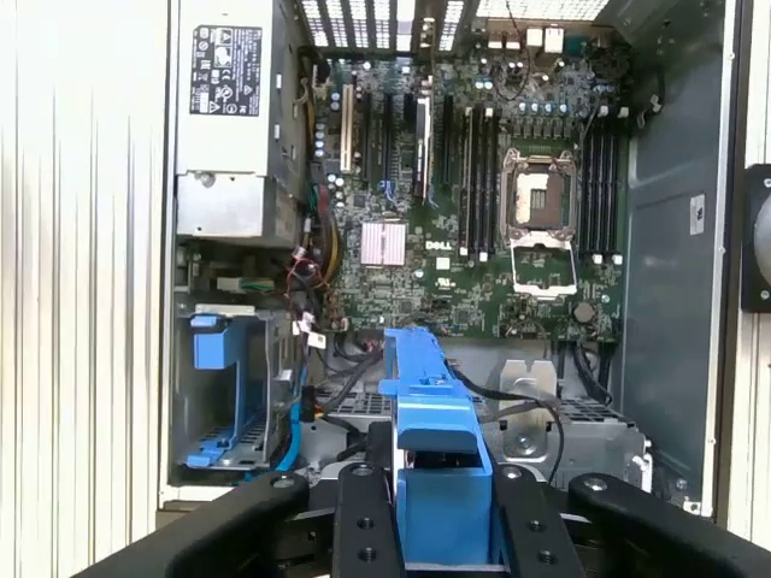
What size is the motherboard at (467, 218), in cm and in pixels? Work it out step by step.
Real size ≈ 29.4 cm
Edge pixels: (465, 336), (472, 51)
Size in pixels = √((472 − 465)² + (336 − 51)²) = 285 px
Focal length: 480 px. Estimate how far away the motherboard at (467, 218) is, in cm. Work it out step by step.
Depth = focal length × real size ÷ size in pixels = 480 × 29.4 ÷ 285 = 49.5 cm
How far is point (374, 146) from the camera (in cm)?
49.1
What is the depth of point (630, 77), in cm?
48.1
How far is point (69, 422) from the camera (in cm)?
52.4
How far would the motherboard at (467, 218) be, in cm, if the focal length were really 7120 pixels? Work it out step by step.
Depth = focal length × real size ÷ size in pixels = 7120 × 29.4 ÷ 285 = 734.5 cm
